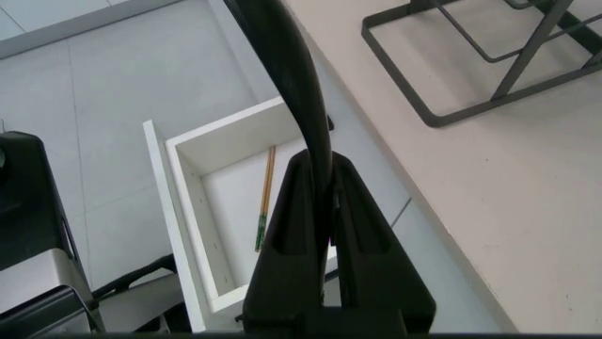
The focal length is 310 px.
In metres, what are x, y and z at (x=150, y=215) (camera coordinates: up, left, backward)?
(-0.168, 0.530, -1.094)

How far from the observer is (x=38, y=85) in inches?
58.96

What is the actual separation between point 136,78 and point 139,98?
0.396 feet

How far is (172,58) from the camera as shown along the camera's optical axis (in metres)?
1.397

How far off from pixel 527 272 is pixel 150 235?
1107 millimetres

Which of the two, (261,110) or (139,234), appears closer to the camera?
(261,110)

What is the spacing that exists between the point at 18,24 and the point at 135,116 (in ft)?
2.781

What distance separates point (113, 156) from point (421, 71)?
1311 millimetres

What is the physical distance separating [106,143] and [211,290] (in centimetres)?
111.0

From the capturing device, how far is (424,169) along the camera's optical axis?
0.691 ft

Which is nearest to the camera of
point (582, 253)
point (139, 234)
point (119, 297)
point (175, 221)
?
point (582, 253)

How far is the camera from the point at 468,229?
0.628 feet

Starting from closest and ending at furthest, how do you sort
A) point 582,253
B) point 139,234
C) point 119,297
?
point 582,253, point 119,297, point 139,234

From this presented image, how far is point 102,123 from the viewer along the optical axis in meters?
1.327

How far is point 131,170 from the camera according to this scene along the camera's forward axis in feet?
3.926

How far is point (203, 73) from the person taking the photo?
1321mm

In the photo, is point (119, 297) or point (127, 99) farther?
point (127, 99)

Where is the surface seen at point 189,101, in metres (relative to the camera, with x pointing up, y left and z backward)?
(0.278, 0.458, -1.281)

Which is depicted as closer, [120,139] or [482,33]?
[482,33]

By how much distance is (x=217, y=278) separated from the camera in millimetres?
478

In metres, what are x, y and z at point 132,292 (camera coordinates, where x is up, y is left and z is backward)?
(-0.284, 0.382, -0.697)

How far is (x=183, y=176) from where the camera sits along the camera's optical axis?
1.747 ft

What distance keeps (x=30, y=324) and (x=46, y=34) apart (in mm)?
1805
